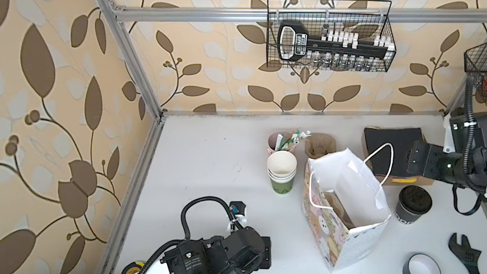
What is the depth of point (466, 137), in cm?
48.6
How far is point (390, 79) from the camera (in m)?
1.137
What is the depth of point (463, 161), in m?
0.480
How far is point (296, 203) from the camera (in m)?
0.995
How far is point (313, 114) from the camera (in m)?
1.257
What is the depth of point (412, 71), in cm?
111.0
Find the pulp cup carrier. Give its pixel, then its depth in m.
(335, 203), 0.918 m
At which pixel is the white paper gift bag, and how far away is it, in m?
(346, 212), 0.900 m
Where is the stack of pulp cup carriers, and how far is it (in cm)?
(318, 144), 110.3 cm
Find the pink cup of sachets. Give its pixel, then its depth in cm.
(277, 140), 90.0 cm
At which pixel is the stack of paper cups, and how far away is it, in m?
(281, 167), 0.967 m
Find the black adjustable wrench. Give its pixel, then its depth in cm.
(470, 256), 85.7 cm
